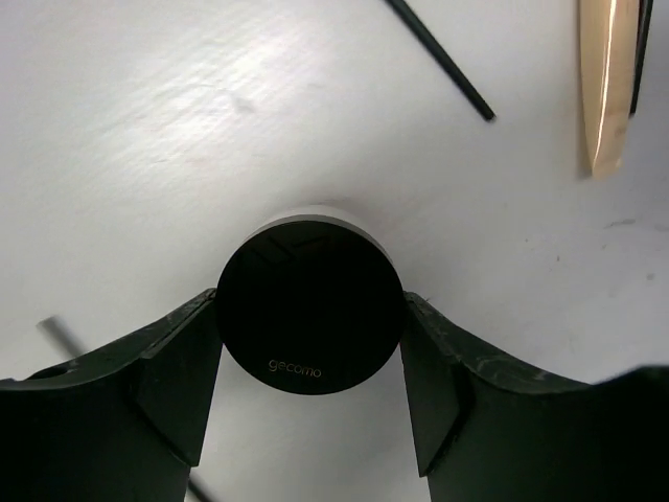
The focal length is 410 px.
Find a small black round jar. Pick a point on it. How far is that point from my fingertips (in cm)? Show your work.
Where the fingertips would meet: pixel (311, 301), depth ≈ 14.9 cm
Small black round jar: pixel (310, 277), depth ≈ 12.8 cm
Ahead = object depth - fingertip depth = 12.8 - 14.9 = -2.1 cm
Right of the fingertips ≈ 0.0 cm
Down from the fingertips ≈ -1.0 cm
Total distance = √(ahead² + right² + down²) = √((-2.1)² + 0.0² + (-1.0)²) = 2.3 cm
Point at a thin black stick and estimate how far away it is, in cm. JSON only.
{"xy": [440, 59], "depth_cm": 17.0}
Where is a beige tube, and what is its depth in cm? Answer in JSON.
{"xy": [607, 89], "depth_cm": 16.9}
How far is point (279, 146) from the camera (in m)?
0.176
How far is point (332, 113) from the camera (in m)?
0.174
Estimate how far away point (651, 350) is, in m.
0.219
